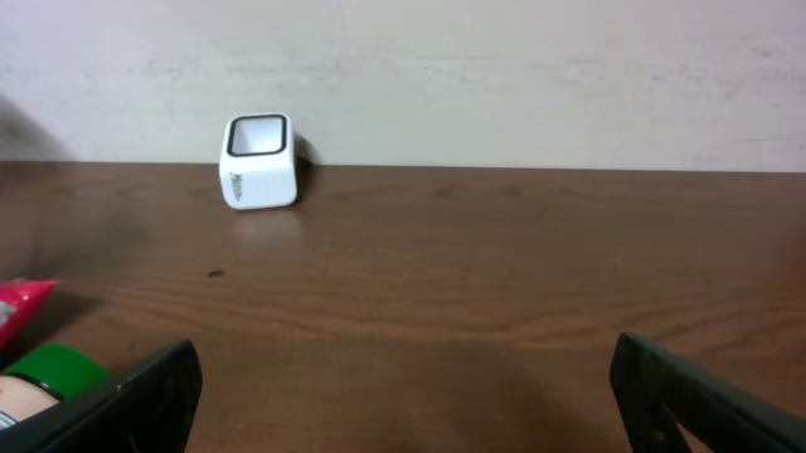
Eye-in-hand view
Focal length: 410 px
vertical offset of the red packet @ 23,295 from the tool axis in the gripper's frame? down: 111 millimeters
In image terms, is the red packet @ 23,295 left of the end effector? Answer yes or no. yes
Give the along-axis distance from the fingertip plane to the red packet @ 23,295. approximately 191 millimeters
